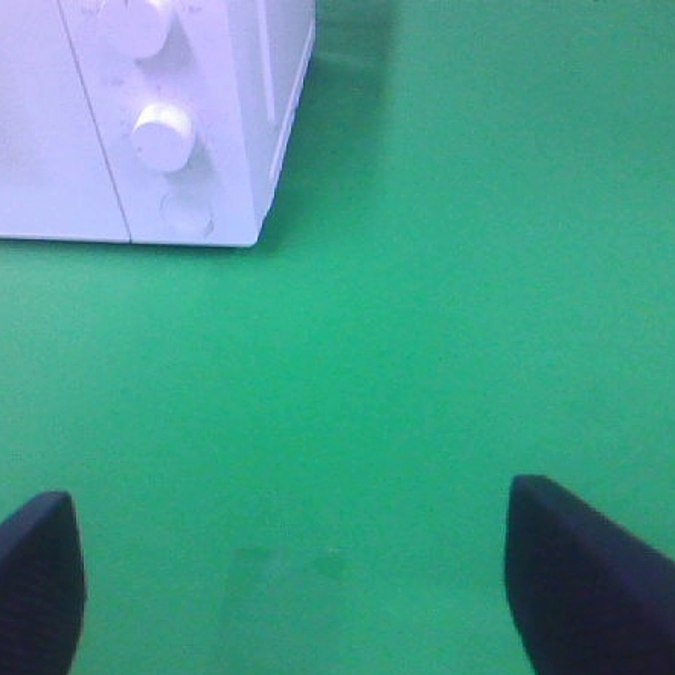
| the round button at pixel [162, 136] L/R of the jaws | left |
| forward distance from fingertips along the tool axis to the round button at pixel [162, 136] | 354 mm |
